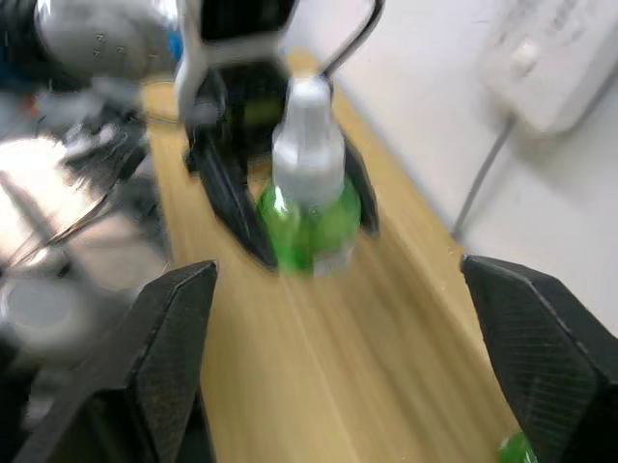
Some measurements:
Input: What is the depth value of point (492, 182) in m?
Output: Depth: 0.337 meters.
Input: What is the depth value of point (196, 40) in m?
Output: Depth: 0.173 meters.
Input: What is the depth value of point (420, 184) in m?
Output: Depth: 0.456 meters.
Input: What is the depth value of point (528, 416) in m?
Output: Depth: 0.073 meters.
Input: What is the depth value of point (58, 15) in m?
Output: Depth: 0.226 meters.
Input: What is the depth value of point (212, 273) in m?
Output: Depth: 0.100 meters.
Input: What's the range from the camera to point (547, 353) in m?
Output: Estimated at 0.068 meters.
Input: How far is it from point (547, 353) over to point (492, 182) in m?
Output: Estimated: 0.303 meters.
